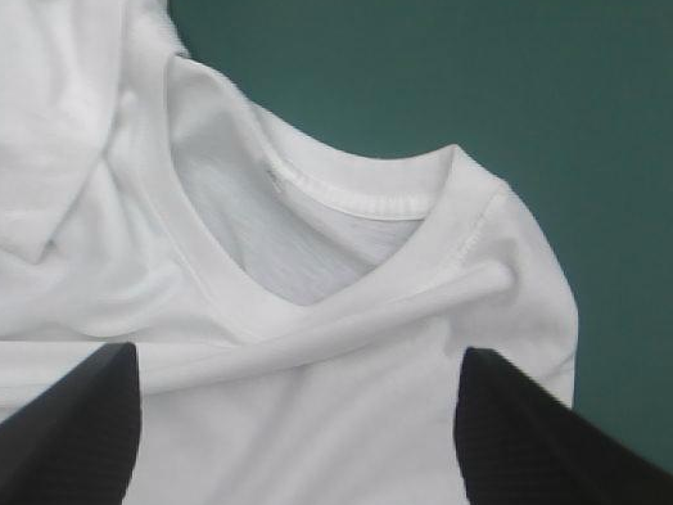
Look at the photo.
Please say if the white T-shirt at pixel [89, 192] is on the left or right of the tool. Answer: left
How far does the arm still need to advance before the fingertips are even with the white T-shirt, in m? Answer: 0.184 m
